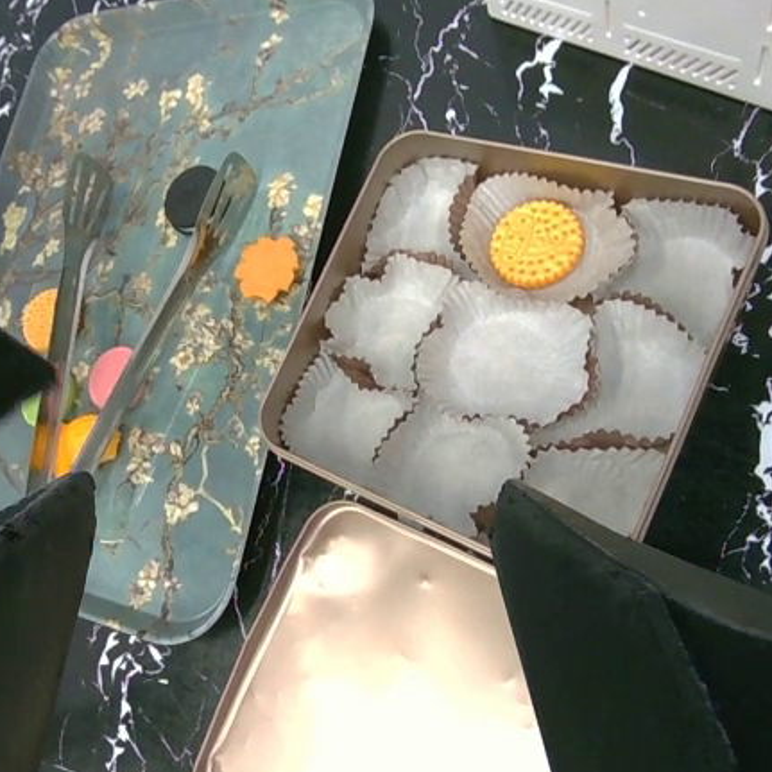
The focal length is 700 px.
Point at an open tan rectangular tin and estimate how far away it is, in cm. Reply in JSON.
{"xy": [744, 201], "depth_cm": 28.6}
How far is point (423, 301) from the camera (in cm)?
37.0
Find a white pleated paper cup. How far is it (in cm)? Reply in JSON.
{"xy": [502, 353], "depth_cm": 34.8}
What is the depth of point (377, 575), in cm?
36.8
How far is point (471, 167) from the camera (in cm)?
36.9
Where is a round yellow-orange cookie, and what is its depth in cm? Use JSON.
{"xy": [536, 240], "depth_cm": 36.3}
